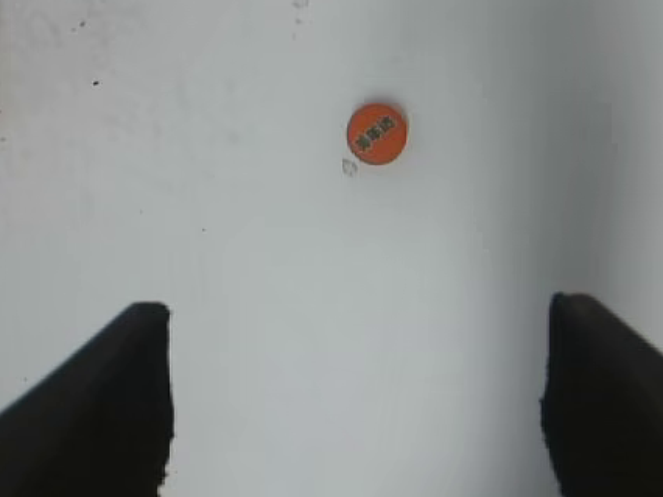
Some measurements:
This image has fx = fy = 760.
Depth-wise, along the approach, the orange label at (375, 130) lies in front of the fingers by 9.6 in.
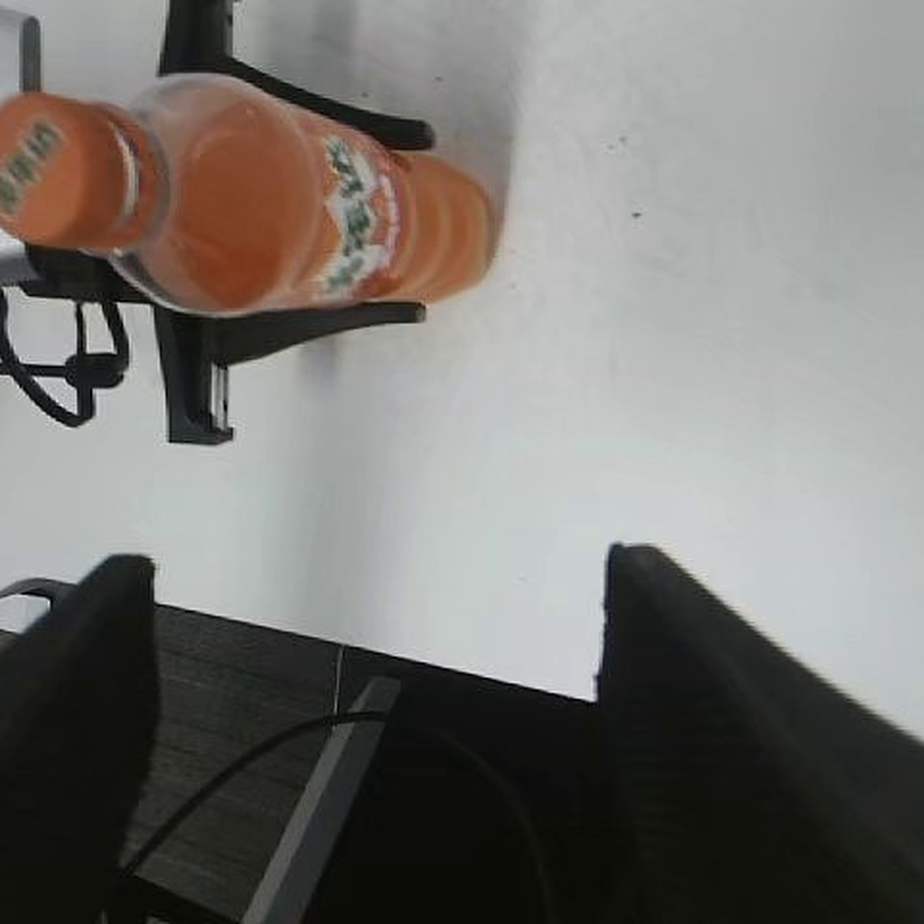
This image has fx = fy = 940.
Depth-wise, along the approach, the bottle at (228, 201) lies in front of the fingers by 4.9 in.
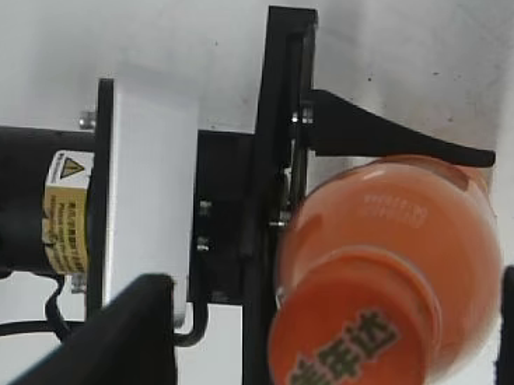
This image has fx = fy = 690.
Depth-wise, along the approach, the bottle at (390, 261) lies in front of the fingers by 0.7 in.
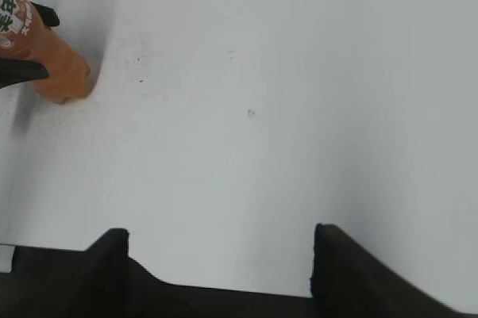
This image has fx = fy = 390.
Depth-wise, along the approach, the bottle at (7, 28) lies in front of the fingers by 9.4 in.
